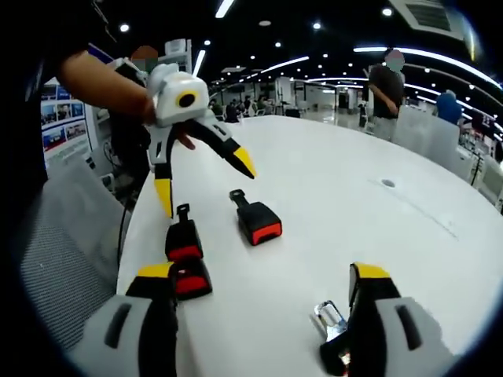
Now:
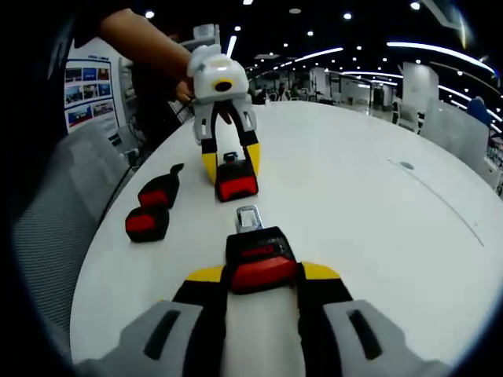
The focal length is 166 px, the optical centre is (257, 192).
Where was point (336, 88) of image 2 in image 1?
[301, 96]
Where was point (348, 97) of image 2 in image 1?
[313, 104]
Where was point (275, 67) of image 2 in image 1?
[241, 80]
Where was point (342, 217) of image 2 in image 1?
[349, 243]
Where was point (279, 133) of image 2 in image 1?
[268, 160]
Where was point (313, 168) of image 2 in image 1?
[315, 200]
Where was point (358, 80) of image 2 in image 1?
[323, 86]
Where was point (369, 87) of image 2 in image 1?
[334, 92]
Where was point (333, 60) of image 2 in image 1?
[299, 69]
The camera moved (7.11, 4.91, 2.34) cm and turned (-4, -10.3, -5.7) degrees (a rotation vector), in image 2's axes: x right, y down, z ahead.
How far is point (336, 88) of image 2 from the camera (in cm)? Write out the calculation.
Match in image 1: (301, 96)
Lens distortion: too large to triangulate
Estimated depth ≈ 455.3 cm
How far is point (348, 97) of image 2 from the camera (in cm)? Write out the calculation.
Match in image 1: (313, 104)
Lens distortion: too large to triangulate
Estimated depth ≈ 446.8 cm
